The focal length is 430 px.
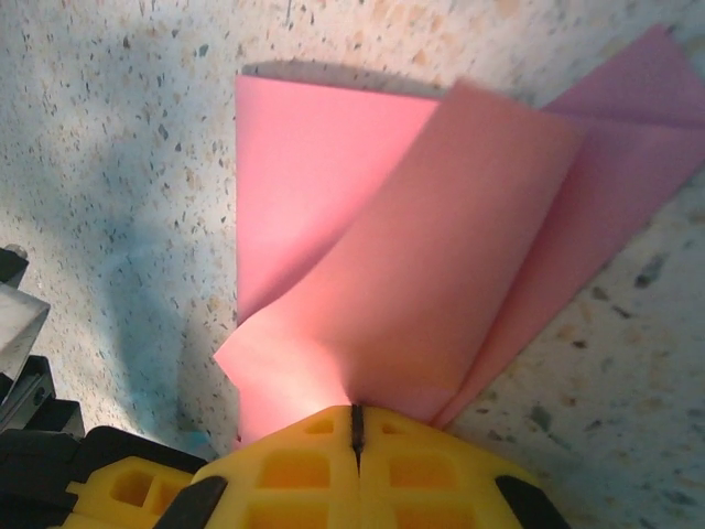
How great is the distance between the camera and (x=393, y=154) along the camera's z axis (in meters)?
0.071

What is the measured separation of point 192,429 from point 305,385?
77 mm

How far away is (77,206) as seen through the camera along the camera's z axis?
16.6 centimetres

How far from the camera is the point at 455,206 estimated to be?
0.065 meters

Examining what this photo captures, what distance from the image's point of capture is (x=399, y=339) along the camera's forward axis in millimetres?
78

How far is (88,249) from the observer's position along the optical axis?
0.171 meters

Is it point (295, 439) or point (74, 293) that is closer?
point (295, 439)

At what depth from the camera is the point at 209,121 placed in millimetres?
102

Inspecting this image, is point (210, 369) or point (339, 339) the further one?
point (210, 369)

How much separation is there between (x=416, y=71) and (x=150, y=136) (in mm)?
86

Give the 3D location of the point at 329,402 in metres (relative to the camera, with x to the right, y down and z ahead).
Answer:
(-0.005, 0.030, 0.096)

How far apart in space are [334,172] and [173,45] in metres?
0.059

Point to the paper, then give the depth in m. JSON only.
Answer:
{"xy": [441, 254], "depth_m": 0.068}

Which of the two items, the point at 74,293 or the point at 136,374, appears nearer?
the point at 136,374

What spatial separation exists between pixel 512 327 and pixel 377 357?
26 mm

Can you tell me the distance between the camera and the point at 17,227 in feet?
0.740

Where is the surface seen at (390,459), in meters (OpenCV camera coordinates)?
(0.006, 0.031, 0.069)

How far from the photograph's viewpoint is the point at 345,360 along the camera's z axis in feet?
0.287
